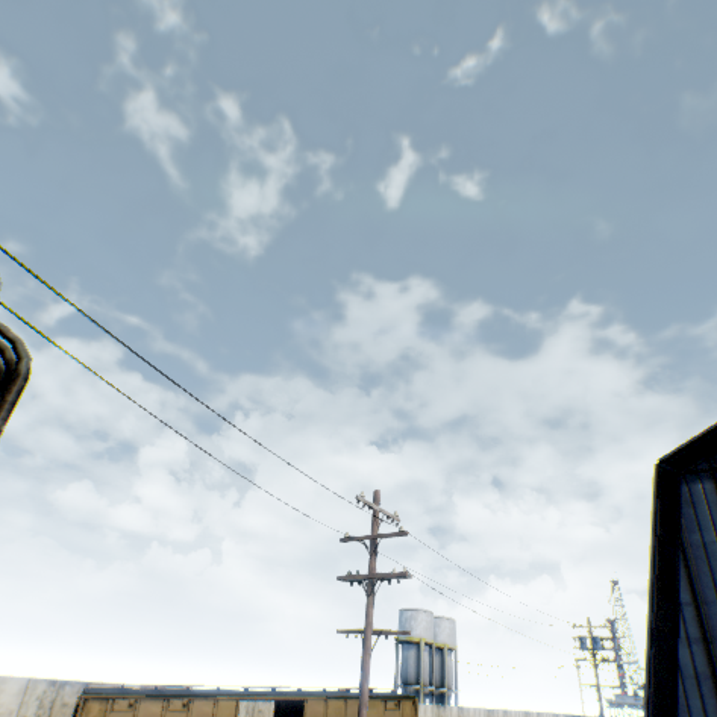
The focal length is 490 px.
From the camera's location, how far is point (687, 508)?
48.1 ft

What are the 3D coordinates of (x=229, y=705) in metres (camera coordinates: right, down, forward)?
(-4.59, 12.42, 16.03)

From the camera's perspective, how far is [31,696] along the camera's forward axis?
17426 millimetres

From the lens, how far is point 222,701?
1600 cm

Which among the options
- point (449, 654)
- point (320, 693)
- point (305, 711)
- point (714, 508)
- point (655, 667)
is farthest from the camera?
point (449, 654)

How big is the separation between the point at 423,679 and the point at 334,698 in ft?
128

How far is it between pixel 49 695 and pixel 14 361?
71.2 ft

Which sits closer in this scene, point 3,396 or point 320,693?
point 3,396

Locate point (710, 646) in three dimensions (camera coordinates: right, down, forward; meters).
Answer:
(9.60, 7.91, 12.56)

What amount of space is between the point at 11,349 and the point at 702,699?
1708 centimetres

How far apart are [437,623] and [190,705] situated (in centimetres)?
4784

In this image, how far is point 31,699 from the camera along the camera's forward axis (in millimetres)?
17385

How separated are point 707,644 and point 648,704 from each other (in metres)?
2.30

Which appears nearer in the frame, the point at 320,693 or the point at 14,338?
the point at 14,338

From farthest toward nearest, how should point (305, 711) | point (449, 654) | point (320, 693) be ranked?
point (449, 654) → point (320, 693) → point (305, 711)

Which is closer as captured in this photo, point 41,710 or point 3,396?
point 3,396

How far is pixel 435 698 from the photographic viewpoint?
52.0m

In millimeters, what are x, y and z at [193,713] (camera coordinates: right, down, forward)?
(-5675, 12225, 15414)

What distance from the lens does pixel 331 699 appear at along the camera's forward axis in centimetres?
1768

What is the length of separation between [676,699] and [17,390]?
16699 millimetres

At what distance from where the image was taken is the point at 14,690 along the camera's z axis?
17.1 m

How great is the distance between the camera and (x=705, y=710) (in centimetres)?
1190

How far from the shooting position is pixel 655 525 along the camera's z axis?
14.6 meters
